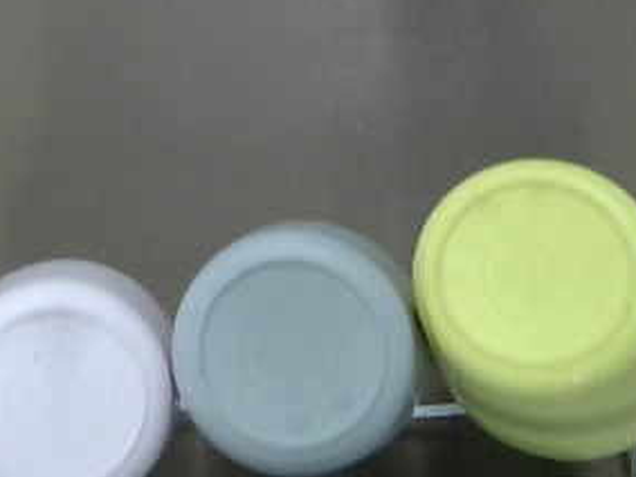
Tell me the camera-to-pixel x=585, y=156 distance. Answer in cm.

About 41.1 centimeters.

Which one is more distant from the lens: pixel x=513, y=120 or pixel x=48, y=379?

Pixel x=513, y=120.

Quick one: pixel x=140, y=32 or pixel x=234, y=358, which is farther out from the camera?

Pixel x=140, y=32.

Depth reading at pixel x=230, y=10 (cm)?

About 42.4 centimeters.

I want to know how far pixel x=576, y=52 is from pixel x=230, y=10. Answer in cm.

About 13.9 centimeters.

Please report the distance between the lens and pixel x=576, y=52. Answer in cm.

About 41.6 centimeters.

